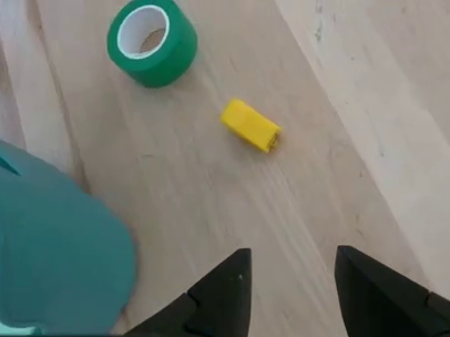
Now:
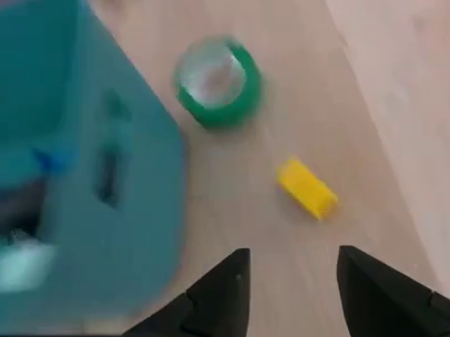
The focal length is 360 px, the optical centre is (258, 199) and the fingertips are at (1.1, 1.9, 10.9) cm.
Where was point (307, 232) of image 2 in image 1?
[258, 167]
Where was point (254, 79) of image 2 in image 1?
[185, 29]
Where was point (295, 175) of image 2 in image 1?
[239, 115]
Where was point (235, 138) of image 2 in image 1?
[176, 91]
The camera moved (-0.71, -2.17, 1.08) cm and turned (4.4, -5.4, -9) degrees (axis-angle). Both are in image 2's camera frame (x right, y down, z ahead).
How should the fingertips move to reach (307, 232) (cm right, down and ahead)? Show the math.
In image 1: (258, 167)
Lens distortion: small
Without the rotation = (258, 167) rotated by (-4.4, 5.4, 9) degrees = (295, 198)
Shift in y = 198 − 232 = -34 px
Pixels from centre = 198 − 199 = -1 px
Depth = (focal length × move down − pixels from centre × move ahead) / shift = (360 × (-2.17) − (-1) × 1.08) / (-34) = (-781.2 − (-1.08)) / (-34) = -780.12 / (-34) = 22.9 cm
Right of the camera = (x − centre x) × depth / focal length = (307 − 258) × 22.9 / 360 = 3.1 cm
Down from the camera = (y − centre y) × depth / focal length = (232 − 199) × 22.9 / 360 = 2.1 cm
Offset = (right, down, depth) − fingertips = (3.1, 2.1, 22.9) − (1.1, 1.9, 10.9) = (2.0, 0.2, 12.0) cm
Between the fingers? no
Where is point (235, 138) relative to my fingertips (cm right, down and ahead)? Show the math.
In image 1: (176, 91)
Lens distortion: small
Without the rotation = (176, 91) rotated by (-4.4, 5.4, 9) degrees = (227, 113)
Shift in y = 113 − 138 = -25 px
Pixels from centre = 113 − 199 = -86 px
Depth = (focal length × move down − pixels from centre × move ahead) / shift = (360 × (-2.17) − (-86) × 1.08) / (-25) = (-781.2 − (-92.88)) / (-25) = -688.32 / (-25) = 27.5 cm
Right of the camera = (x − centre x) × depth / focal length = (235 − 258) × 27.5 / 360 = -1.8 cm
Down from the camera = (y − centre y) × depth / focal length = (138 − 199) × 27.5 / 360 = -4.7 cm
Offset = (right, down, depth) − fingertips = (-1.8, -4.7, 27.5) − (1.1, 1.9, 10.9) = (-2.9, -6.6, 16.6) cm
Between the fingers? no
